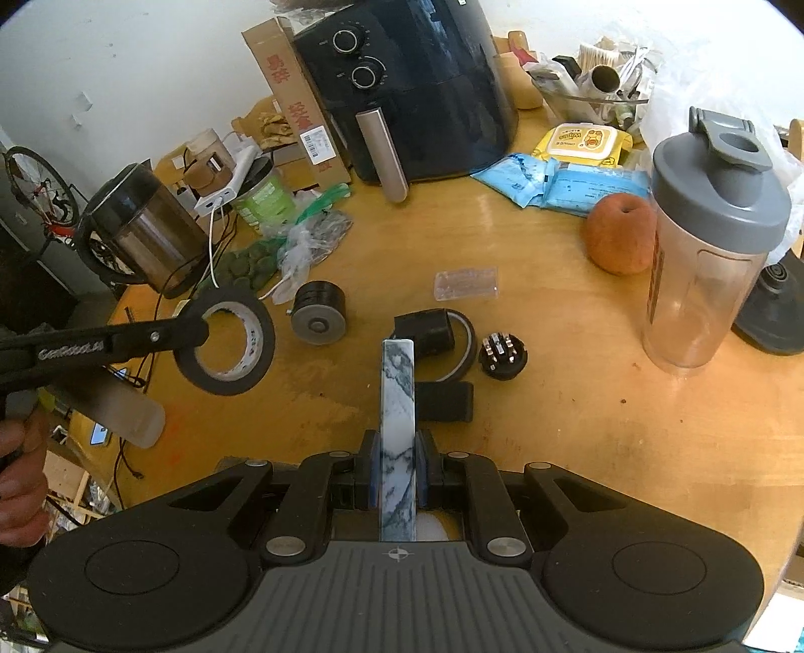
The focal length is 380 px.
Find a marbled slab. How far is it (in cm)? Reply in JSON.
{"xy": [392, 468], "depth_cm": 11.7}
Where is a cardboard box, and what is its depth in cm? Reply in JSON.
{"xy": [269, 41], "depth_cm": 38.1}
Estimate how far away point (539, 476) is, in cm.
8.2
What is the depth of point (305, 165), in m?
0.749
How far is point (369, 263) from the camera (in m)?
0.464
